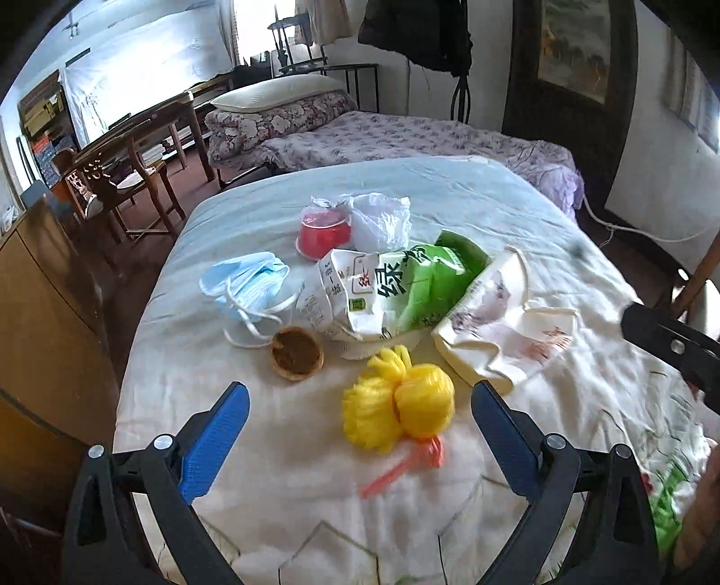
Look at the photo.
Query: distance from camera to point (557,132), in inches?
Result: About 31.5 inches
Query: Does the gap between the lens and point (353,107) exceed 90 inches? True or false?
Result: False
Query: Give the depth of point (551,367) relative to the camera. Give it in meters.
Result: About 0.146 meters
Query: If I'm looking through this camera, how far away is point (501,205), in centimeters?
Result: About 26.6 centimeters
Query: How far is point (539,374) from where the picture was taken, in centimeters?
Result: About 14.4 centimeters
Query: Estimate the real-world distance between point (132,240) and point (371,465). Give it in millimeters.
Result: About 1826 millimeters
